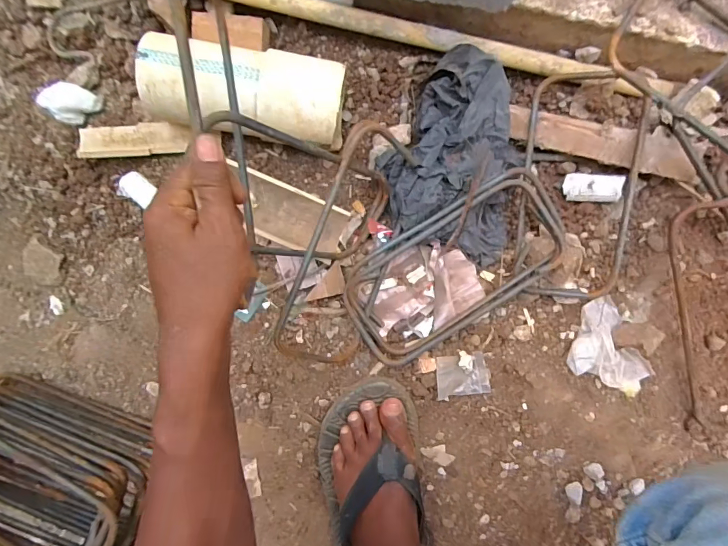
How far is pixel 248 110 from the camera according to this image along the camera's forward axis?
429mm

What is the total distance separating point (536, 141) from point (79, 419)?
0.621m

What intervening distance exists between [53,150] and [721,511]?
722 millimetres

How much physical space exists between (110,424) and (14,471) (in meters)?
0.172

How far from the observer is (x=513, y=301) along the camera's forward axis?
489 millimetres

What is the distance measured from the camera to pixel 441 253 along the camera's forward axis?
46.7cm

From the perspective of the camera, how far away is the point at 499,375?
486 mm

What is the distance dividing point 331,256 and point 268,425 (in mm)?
223

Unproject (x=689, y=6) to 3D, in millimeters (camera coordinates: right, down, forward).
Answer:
(332, -272, 416)

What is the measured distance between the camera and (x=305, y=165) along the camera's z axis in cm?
51.6

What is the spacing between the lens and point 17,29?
0.494 m

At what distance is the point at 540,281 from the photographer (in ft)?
1.615

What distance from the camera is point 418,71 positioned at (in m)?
0.507

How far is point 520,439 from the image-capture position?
1.583 ft

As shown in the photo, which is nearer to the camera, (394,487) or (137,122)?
(394,487)

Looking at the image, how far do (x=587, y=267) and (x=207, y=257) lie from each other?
44.1 cm

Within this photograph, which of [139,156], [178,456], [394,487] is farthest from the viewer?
[139,156]

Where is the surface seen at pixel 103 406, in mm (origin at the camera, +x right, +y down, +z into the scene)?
(-324, 166, 508)

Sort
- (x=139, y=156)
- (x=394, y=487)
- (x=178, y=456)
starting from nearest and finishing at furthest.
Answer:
(x=178, y=456), (x=394, y=487), (x=139, y=156)

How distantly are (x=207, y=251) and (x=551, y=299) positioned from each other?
409 mm

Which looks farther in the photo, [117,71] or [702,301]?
[117,71]

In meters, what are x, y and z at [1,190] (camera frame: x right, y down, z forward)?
(-0.454, -0.103, 0.512)

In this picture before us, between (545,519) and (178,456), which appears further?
(545,519)
